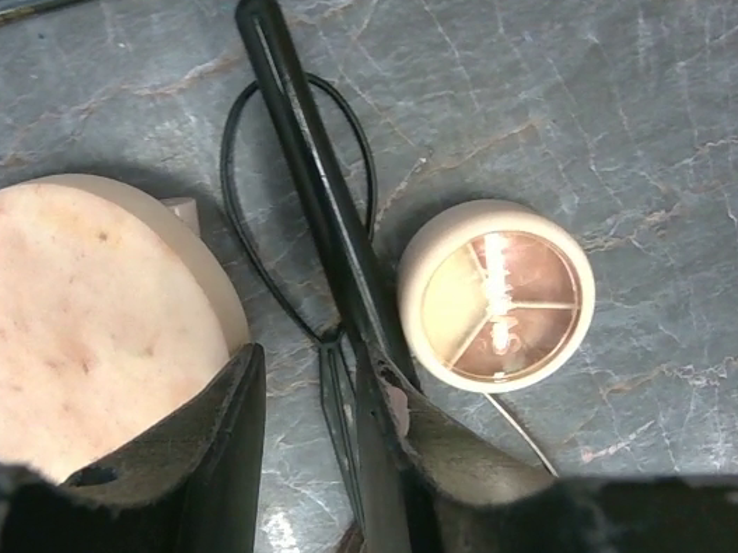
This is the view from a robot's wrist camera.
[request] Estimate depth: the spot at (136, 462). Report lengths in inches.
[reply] 3.0 inches
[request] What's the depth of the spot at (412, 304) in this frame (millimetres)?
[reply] 150 millimetres
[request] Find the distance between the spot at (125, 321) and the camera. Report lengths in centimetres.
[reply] 13.5 centimetres
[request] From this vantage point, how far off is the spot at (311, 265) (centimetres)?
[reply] 16.6 centimetres
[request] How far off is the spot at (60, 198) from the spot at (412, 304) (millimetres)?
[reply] 85 millimetres
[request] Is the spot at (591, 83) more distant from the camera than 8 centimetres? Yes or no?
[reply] yes
